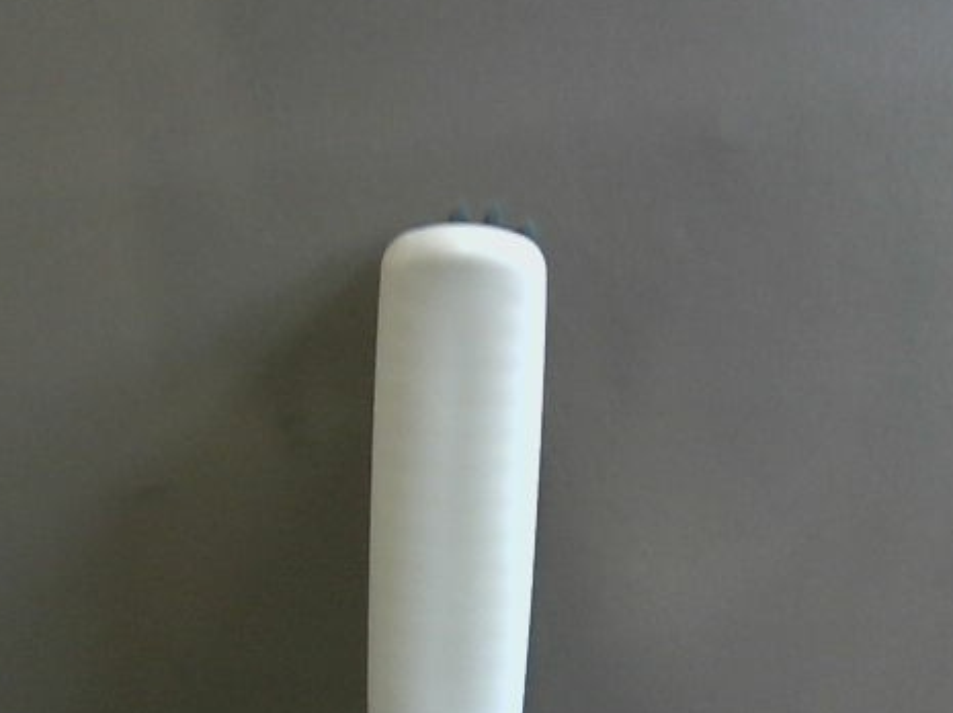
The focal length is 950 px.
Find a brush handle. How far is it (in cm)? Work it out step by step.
Position in the image: (462, 316)
Edge pixels: (372, 544), (531, 551)
Size in pixels = sqrt((531 - 372)^2 + (551 - 544)^2) = 159 px
True size: about 4.1 cm
Distance = focal length * true size / size in pixels = 950 * 4.1 / 159 = 24.5 cm
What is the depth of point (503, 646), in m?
0.24
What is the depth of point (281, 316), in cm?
28.2
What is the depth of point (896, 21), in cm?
26.1
